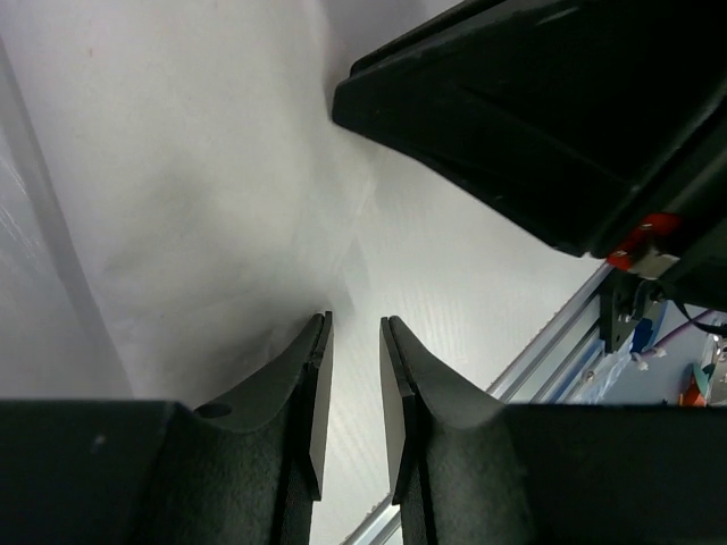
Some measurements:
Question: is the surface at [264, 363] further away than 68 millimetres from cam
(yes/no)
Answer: yes

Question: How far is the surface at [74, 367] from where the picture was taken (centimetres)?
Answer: 10.7 centimetres

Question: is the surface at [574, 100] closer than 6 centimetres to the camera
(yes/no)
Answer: no

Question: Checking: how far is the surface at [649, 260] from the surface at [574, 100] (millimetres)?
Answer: 42 millimetres

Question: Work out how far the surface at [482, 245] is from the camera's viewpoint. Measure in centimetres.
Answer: 21.3 centimetres

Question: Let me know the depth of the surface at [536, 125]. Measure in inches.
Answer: 4.1 inches

